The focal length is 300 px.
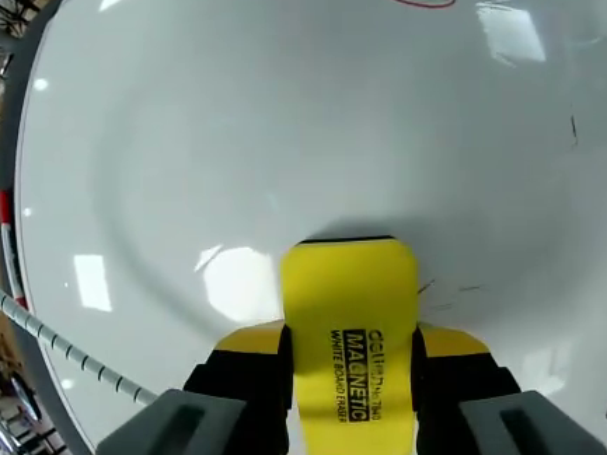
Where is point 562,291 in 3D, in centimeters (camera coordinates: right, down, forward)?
(13.3, 3.9, 10.8)

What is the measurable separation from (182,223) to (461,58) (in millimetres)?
165

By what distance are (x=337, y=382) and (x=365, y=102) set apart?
117 mm

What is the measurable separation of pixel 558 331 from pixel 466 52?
160 millimetres

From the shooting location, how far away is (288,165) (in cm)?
13.3

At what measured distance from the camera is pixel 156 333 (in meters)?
0.154

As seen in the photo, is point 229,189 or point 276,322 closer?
point 276,322

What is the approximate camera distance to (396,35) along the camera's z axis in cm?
11.9

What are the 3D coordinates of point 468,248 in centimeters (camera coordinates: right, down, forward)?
(7.4, 1.1, 11.9)

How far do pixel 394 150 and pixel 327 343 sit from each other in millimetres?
85

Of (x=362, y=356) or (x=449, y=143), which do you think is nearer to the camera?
(x=362, y=356)

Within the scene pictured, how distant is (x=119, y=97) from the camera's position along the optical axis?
15.3 cm

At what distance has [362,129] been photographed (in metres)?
0.125

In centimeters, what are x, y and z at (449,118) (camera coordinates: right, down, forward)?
(6.6, -5.0, 11.7)

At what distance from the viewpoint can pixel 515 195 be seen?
11.2cm

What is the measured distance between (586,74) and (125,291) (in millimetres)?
311

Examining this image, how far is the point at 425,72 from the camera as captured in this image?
0.117m

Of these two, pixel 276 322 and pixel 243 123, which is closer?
pixel 276 322

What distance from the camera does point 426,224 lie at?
122mm

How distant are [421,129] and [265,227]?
84 millimetres

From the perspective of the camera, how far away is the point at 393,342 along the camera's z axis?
9.0cm
